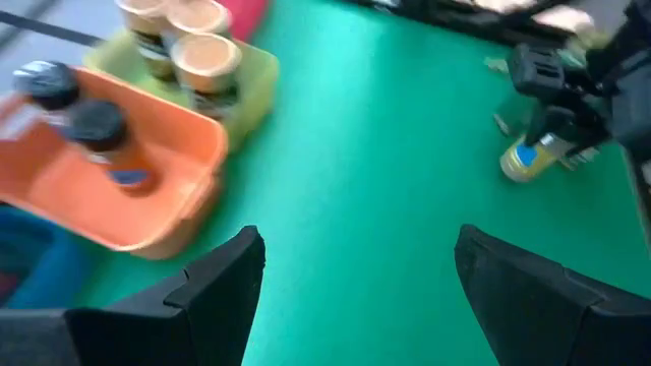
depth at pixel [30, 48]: 154.7cm.
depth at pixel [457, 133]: 46.1cm.
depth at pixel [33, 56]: 152.5cm.
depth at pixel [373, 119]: 45.7cm.
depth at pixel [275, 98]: 45.7cm.
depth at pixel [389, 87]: 49.3cm.
